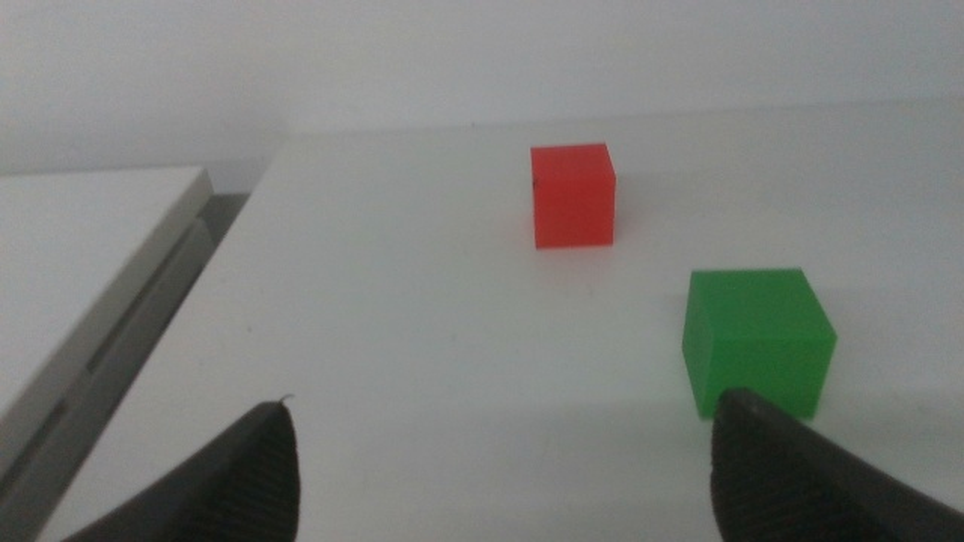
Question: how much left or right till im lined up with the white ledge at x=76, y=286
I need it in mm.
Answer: left: 269 mm

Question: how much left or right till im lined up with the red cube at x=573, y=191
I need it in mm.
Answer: right: 53 mm

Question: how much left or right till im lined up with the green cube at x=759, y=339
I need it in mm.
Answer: right: 112 mm

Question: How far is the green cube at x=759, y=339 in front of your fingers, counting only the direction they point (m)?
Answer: about 0.156 m

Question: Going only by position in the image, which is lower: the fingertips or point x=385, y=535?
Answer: point x=385, y=535

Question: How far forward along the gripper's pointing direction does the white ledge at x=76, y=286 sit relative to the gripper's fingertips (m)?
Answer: about 0.316 m

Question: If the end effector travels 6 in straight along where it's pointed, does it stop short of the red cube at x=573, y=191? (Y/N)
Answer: Y

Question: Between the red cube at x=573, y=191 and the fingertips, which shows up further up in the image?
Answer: the red cube at x=573, y=191

